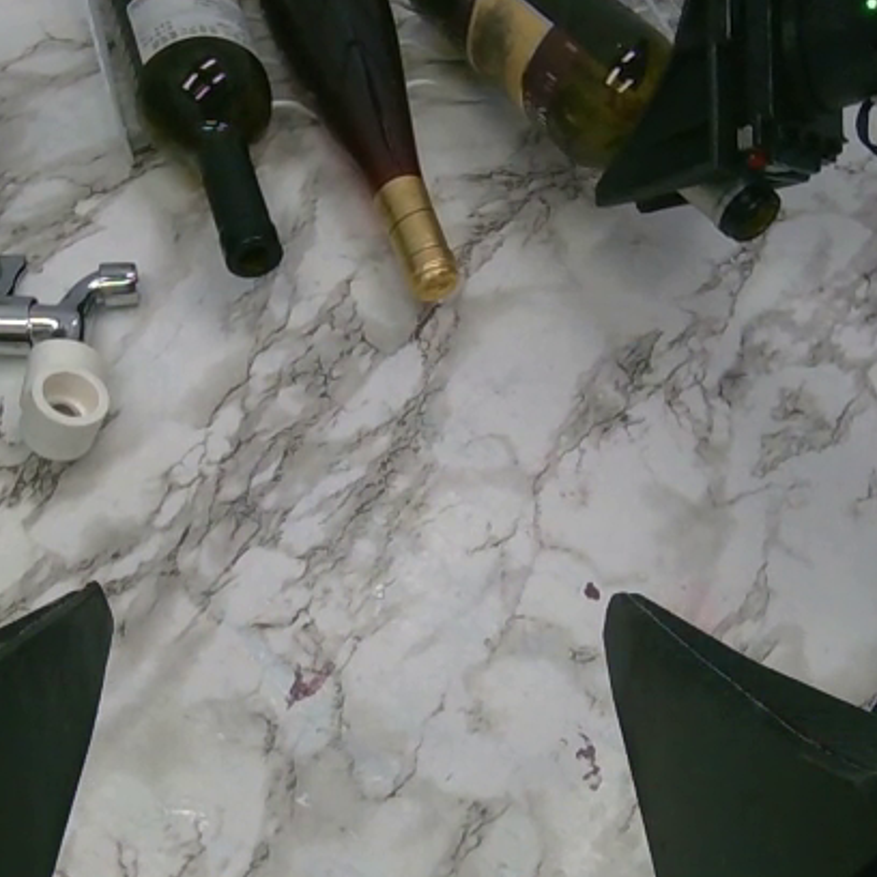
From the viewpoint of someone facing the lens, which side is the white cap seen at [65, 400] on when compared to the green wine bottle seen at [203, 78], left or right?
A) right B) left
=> A
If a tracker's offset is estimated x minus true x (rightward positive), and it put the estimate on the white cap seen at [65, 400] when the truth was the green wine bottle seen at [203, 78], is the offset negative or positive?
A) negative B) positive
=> A
